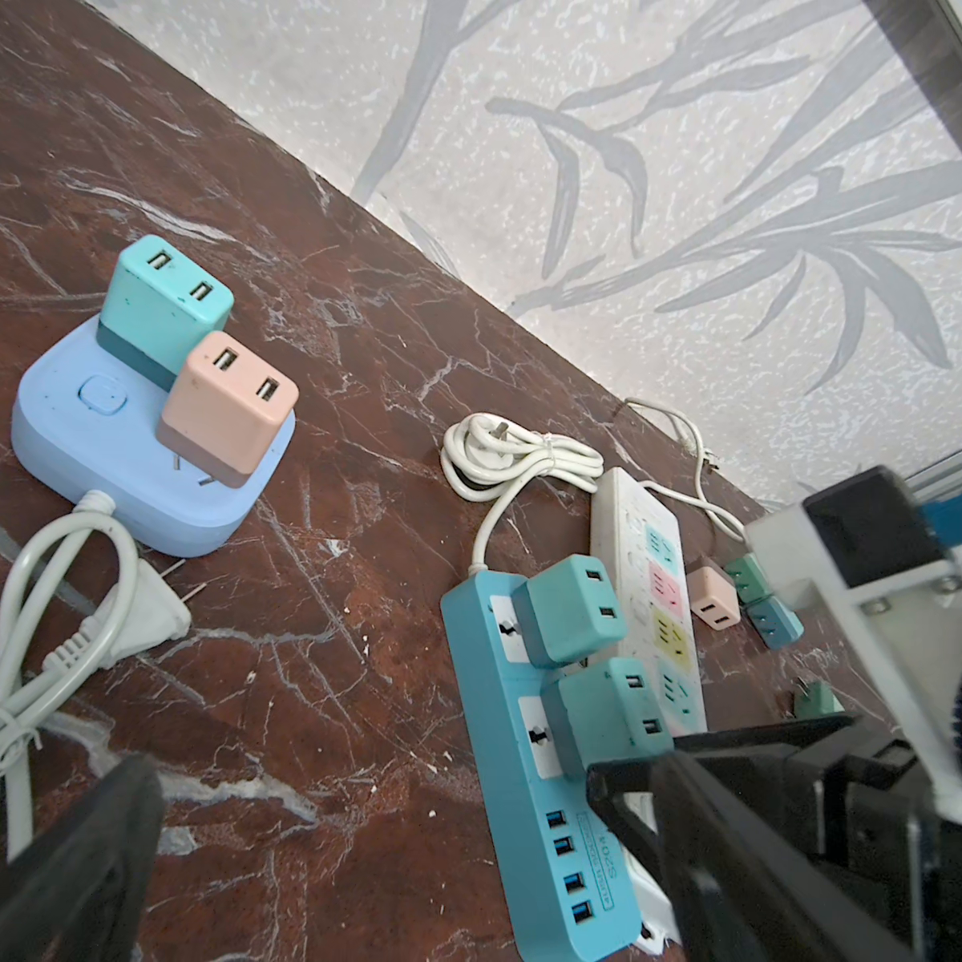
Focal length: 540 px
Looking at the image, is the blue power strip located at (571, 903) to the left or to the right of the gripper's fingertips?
Right.

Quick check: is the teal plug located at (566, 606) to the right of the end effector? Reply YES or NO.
YES.

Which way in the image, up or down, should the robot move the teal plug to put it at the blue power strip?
Down.

